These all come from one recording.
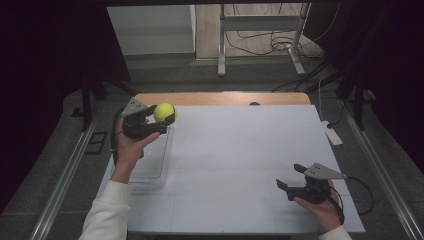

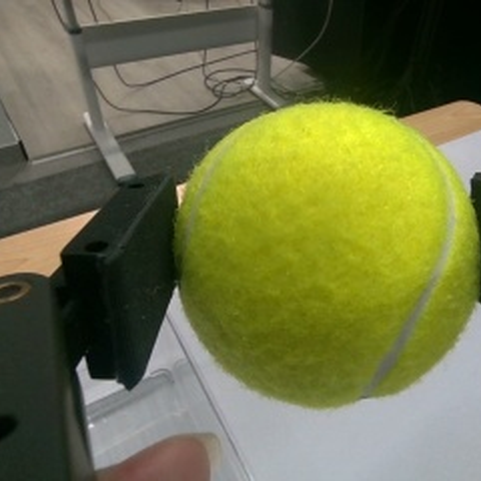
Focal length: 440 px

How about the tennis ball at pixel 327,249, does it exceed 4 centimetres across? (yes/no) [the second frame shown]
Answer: Yes
